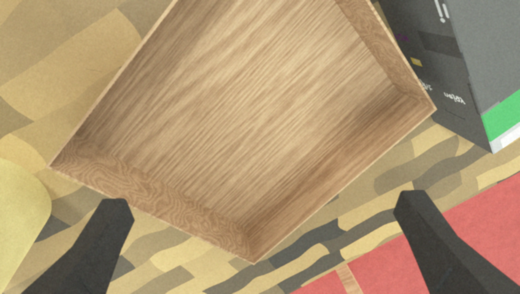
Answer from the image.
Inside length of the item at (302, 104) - 181 mm
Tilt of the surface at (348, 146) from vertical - 0°
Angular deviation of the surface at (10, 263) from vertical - 0°
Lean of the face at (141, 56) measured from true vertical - 90°
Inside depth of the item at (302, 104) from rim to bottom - 40 mm
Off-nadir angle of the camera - 32°
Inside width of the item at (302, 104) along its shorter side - 162 mm
